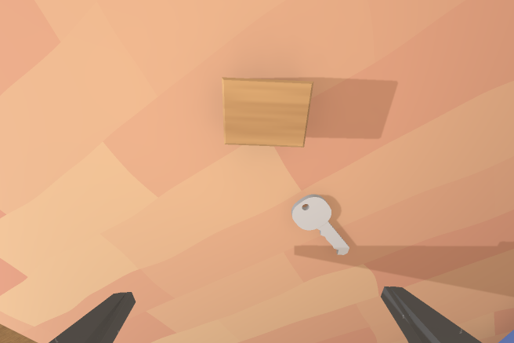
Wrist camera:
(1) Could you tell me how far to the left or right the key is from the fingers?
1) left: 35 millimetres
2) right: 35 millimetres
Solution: 2
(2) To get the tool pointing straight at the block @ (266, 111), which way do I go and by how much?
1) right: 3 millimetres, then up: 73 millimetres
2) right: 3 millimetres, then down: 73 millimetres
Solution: 1
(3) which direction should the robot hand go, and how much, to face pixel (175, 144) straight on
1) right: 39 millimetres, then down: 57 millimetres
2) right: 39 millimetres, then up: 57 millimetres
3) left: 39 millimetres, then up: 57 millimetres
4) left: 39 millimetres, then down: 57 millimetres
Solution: 3
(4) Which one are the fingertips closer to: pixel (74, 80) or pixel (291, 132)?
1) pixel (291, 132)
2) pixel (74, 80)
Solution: 1
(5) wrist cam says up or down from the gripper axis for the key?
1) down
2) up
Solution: 2
